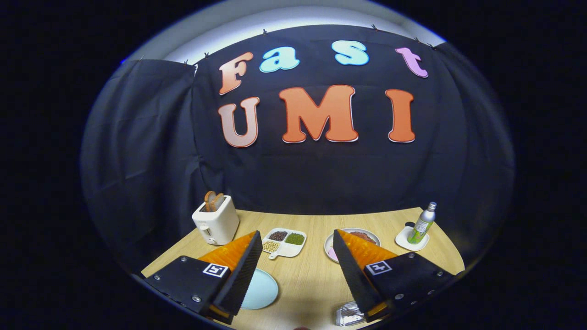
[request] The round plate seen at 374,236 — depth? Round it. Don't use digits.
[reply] eighteen inches
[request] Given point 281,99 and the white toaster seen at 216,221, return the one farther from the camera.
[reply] point 281,99
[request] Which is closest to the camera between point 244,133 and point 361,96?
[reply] point 361,96
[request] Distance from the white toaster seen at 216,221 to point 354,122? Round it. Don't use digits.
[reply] twenty-eight inches
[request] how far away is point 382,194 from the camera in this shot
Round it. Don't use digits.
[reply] twenty-seven inches
